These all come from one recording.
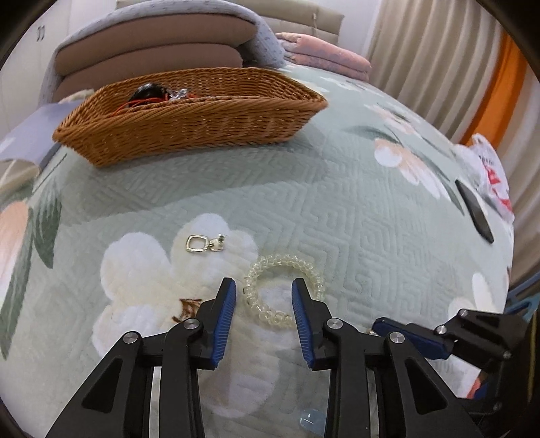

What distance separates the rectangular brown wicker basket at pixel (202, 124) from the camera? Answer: 6.4 inches
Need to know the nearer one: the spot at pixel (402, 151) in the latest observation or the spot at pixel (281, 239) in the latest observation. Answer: The spot at pixel (281, 239) in the latest observation
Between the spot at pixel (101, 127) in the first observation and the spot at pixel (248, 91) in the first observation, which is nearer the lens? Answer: The spot at pixel (101, 127) in the first observation
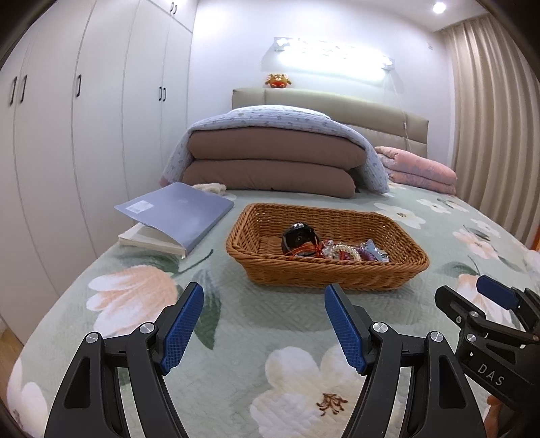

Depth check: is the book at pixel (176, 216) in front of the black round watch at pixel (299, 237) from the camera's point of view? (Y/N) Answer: N
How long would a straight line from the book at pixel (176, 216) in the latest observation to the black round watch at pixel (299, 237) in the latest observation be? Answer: 9.4 inches
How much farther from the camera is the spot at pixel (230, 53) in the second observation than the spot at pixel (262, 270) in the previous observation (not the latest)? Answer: 50.9 inches
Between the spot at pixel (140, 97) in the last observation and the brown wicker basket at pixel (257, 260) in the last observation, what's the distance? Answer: 58.5 inches
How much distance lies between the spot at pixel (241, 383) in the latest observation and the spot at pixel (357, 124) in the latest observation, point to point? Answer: 73.4 inches
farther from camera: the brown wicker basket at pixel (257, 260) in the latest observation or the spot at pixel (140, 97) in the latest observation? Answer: The spot at pixel (140, 97) in the latest observation
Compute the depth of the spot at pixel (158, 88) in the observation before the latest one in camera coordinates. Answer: 7.0 inches
